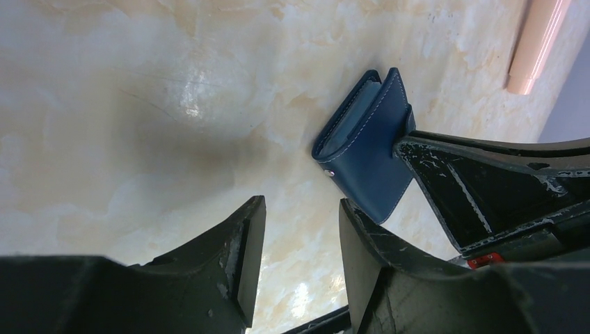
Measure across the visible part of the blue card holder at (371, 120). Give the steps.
True size ≈ 7.5 cm
Edge pixels: (342, 190), (408, 103)
Size in the image = sqrt((408 - 342)^2 + (190 - 103)^2) = 109 px
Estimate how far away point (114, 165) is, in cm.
11.7
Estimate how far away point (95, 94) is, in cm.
10.5
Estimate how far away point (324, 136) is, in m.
0.185
